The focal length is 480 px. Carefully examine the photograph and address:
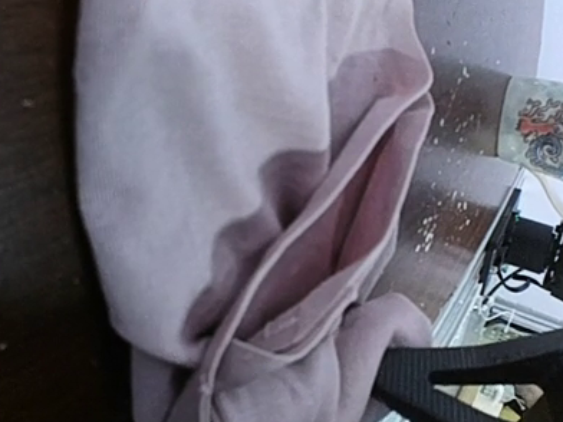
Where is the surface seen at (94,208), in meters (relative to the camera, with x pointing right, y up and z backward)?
(-0.025, 0.000, -0.062)

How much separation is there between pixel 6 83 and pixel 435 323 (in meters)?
0.347

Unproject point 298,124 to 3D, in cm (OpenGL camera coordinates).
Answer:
(0.3, 1.5, -8.4)

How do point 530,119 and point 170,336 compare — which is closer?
point 170,336

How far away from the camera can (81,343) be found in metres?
0.069

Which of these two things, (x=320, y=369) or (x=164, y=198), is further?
(x=320, y=369)

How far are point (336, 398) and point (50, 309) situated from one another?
63 millimetres

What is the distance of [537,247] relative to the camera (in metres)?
0.532

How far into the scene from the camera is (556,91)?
13.46 inches

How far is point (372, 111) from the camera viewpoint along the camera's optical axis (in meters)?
0.108

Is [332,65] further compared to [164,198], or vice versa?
[332,65]

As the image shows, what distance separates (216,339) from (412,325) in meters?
0.060

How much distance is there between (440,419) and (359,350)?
0.98 inches

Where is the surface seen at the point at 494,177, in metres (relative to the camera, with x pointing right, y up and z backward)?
(0.190, 0.031, -0.402)

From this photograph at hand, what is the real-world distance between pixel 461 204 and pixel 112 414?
0.269m

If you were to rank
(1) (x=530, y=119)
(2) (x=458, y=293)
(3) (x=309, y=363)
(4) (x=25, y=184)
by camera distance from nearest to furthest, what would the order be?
(4) (x=25, y=184) → (3) (x=309, y=363) → (1) (x=530, y=119) → (2) (x=458, y=293)

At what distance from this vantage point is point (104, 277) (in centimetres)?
6.7

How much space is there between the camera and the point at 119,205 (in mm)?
64

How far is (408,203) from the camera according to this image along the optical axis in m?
0.193

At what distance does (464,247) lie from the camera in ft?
1.170

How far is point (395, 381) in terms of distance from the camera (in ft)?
0.349

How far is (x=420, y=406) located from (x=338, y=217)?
4.7 cm

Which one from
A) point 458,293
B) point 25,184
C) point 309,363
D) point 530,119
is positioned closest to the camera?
point 25,184
